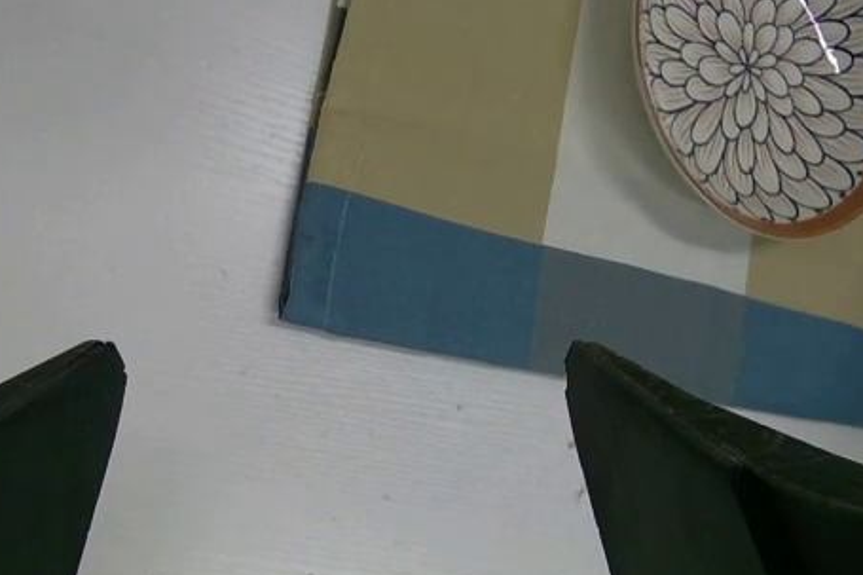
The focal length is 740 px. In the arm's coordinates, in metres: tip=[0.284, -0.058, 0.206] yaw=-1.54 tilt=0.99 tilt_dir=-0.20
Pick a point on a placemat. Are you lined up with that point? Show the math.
Placemat: pixel (494, 213)
Going straight down, the gripper lands at: (217, 337)
Gap right in the image ≈ 0.138 m
Gap up in the image ≈ 0.061 m
Image right, in the arm's axes = (cos(yaw), sin(yaw)) = (cos(-1.54), sin(-1.54)) = (0.031, -1.000)
Image up, in the arm's axes = (-sin(yaw), cos(yaw)) = (1.000, 0.031)
Move = gap right × image right + gap up × image up = 0.138 × (0.031, -1.000) + 0.061 × (1.000, 0.031) = (0.065, -0.136) m
Target = tip + move = (0.284, -0.058) + (0.065, -0.136) = (0.349, -0.194) m
Distance to move = √(0.065² + (-0.136)²) = 0.151 m
Lined up (within 0.02 m)? 0.151 ≥ 0.02, so no
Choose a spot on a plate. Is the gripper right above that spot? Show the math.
Plate: pixel (776, 46)
Going straight down, the gripper lands at: (217, 337)
Gap right in the image ≈ 0.324 m
Gap up in the image ≈ 0.166 m
Image right, in the arm's axes = (cos(yaw), sin(yaw)) = (cos(-1.54), sin(-1.54)) = (0.031, -1.000)
Image up, in the arm's axes = (-sin(yaw), cos(yaw)) = (1.000, 0.031)
Move = gap right × image right + gap up × image up = 0.324 × (0.031, -1.000) + 0.166 × (1.000, 0.031) = (0.176, -0.319) m
Target = tip + move = (0.284, -0.058) + (0.176, -0.319) = (0.460, -0.377) m
Distance to move = √(0.176² + (-0.319)²) = 0.364 m
Lined up (within 0.02 m)? 0.364 ≥ 0.02, so no
